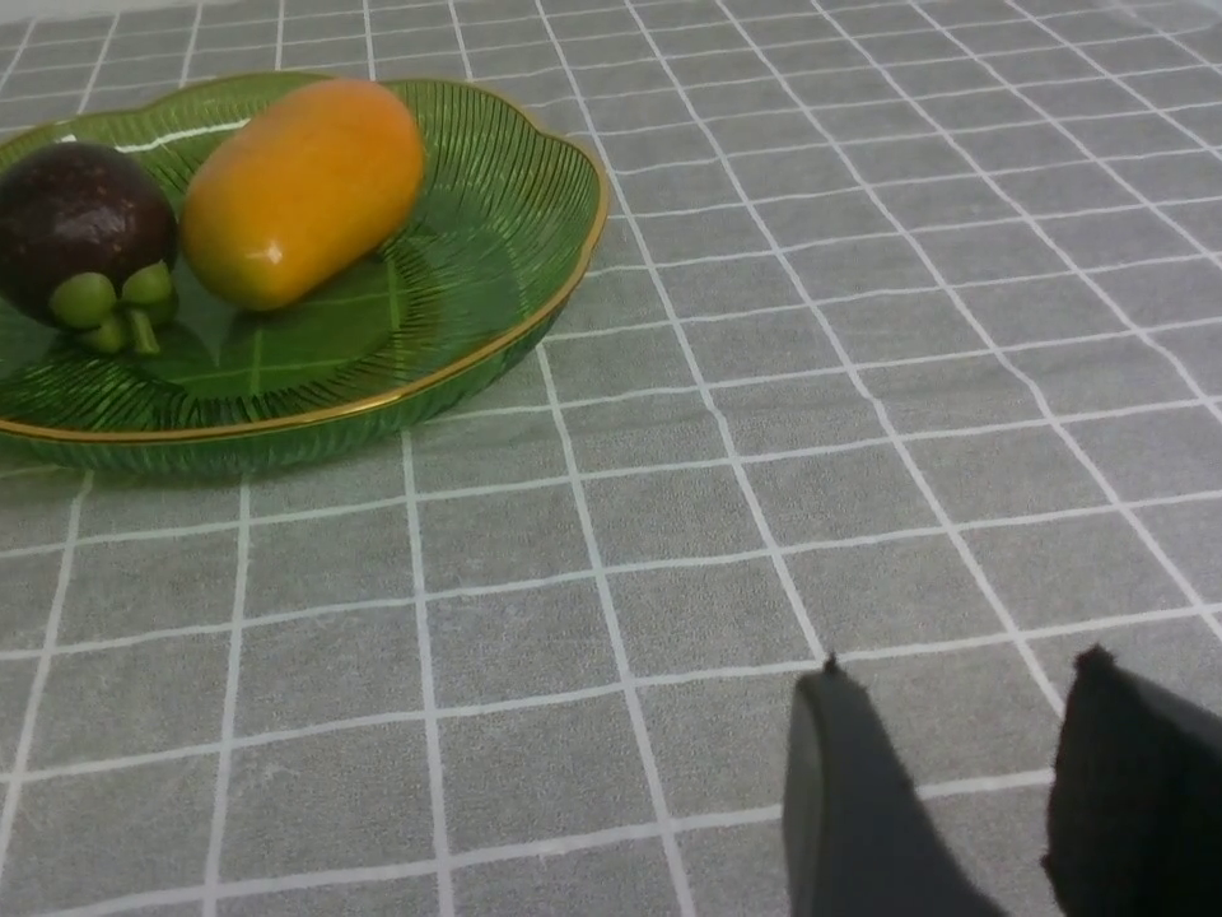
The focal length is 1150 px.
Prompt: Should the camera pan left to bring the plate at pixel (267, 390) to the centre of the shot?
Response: yes

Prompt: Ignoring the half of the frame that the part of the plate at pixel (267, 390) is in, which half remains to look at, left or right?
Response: right

